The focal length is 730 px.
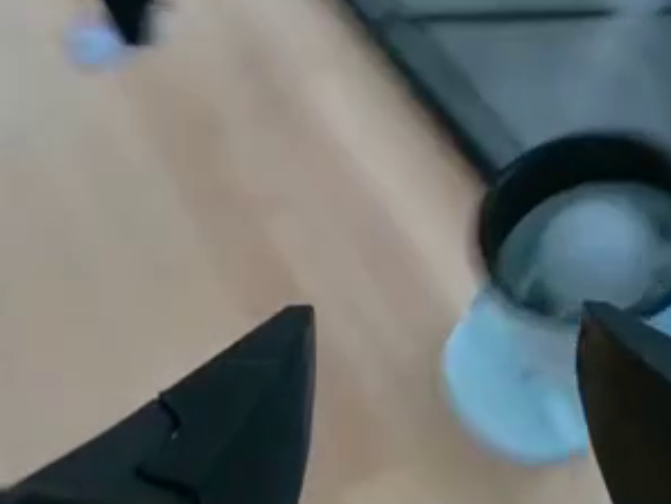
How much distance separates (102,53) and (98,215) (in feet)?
0.51

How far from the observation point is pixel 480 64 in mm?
2416

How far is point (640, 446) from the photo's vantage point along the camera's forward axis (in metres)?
0.09

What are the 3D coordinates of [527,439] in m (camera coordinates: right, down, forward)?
(0.114, 0.110, 0.433)

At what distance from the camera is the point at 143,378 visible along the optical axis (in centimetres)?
39.2

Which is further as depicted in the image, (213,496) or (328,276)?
(328,276)

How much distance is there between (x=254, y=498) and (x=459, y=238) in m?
0.48

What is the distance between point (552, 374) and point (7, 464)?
0.872 feet

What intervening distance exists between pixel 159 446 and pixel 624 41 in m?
3.24

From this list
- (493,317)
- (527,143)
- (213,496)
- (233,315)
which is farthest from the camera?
(527,143)

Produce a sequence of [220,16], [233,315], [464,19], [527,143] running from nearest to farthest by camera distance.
[233,315], [220,16], [527,143], [464,19]

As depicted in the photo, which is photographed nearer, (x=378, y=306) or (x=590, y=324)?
(x=590, y=324)

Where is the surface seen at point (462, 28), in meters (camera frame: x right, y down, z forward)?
(0.450, -0.792, 2.538)

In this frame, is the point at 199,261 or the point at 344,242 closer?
the point at 199,261

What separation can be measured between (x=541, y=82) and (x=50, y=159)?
2.26 m

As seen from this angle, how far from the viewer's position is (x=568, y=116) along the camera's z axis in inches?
94.02

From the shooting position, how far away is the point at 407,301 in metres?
0.48

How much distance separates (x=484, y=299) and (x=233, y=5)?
0.34 m

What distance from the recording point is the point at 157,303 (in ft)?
1.38

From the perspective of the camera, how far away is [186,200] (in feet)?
1.57

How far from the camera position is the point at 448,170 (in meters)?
0.59

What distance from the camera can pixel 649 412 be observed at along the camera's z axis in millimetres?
81

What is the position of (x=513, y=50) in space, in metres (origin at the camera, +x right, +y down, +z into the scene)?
(0.640, -0.719, 2.553)
